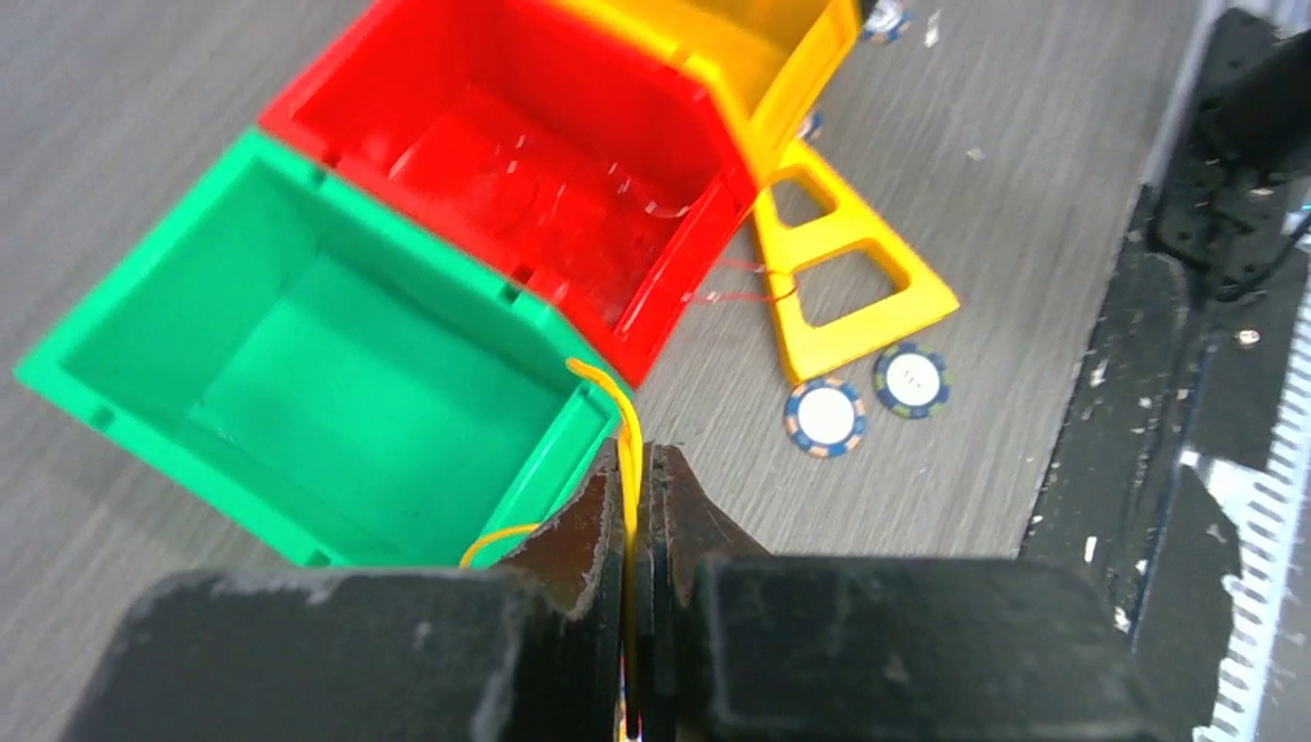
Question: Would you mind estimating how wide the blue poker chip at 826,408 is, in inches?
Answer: 1.6 in.

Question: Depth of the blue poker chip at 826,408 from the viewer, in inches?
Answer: 13.0 in.

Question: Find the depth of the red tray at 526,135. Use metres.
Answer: 0.357 m.

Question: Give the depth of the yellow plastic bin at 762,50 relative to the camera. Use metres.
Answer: 0.389 m.

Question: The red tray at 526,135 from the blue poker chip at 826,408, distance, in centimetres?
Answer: 21.3 cm.

